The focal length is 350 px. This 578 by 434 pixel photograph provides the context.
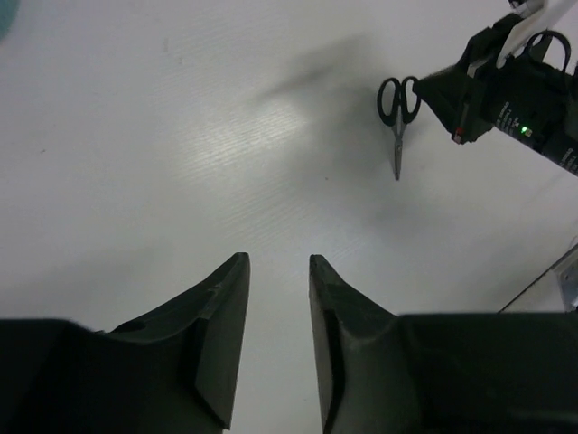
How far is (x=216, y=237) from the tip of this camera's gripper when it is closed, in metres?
0.199

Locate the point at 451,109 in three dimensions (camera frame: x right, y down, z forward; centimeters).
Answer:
(15.8, -11.1, 34.6)

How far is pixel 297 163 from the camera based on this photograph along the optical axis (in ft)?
1.194

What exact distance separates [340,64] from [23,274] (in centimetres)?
35.0

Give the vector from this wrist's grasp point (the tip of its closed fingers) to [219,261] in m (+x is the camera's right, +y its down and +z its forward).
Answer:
(-0.063, 0.022, 0.192)

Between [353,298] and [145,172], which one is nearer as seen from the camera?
[353,298]

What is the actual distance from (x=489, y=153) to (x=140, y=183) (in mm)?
441

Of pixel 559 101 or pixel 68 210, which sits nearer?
pixel 559 101

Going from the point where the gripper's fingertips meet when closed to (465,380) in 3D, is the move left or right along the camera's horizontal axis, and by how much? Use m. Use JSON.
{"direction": "right", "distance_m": 0.021}

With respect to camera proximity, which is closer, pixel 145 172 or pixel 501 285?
pixel 145 172

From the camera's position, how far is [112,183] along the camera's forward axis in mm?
296

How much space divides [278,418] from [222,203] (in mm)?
244

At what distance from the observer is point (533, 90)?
0.870ft

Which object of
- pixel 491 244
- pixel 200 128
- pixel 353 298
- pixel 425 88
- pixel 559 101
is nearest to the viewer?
pixel 353 298

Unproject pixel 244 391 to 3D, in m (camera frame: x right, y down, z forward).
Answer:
(-0.049, 0.177, 0.366)

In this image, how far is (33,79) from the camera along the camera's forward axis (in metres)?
0.267

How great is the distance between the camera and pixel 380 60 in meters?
0.392

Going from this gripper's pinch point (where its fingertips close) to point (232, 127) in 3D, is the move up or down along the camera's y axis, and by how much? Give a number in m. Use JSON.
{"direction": "up", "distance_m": 0.105}

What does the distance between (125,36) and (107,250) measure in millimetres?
179

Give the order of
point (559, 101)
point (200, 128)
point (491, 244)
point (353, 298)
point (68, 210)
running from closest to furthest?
point (353, 298) → point (559, 101) → point (68, 210) → point (200, 128) → point (491, 244)

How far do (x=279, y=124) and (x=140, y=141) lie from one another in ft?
0.430

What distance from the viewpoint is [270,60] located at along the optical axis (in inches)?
13.42

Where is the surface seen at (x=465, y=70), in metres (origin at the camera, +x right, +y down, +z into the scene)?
(0.149, -0.129, 0.298)

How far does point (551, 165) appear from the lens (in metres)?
0.537

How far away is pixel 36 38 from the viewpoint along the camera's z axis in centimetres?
26.5

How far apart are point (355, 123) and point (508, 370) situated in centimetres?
37.9

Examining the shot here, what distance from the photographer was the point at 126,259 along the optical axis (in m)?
0.307
